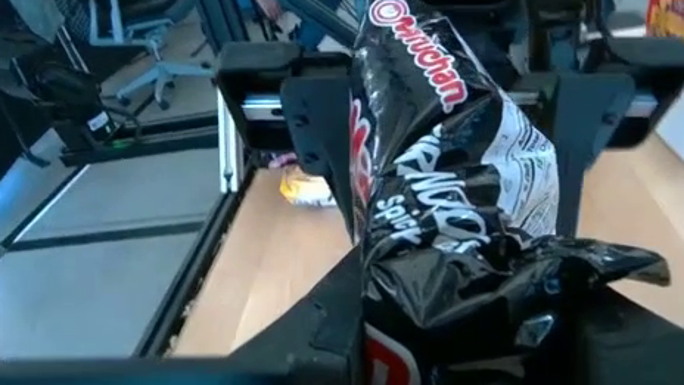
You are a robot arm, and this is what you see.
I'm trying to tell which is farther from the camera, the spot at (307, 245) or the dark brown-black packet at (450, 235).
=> the spot at (307, 245)
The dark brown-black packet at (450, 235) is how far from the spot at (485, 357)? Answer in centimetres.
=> approximately 2.0 cm
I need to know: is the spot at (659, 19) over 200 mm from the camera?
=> yes
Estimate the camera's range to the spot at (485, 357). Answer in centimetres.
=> approximately 7.1 cm
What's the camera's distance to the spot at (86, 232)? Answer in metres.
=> approximately 1.930 m
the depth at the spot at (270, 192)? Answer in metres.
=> approximately 0.503 m
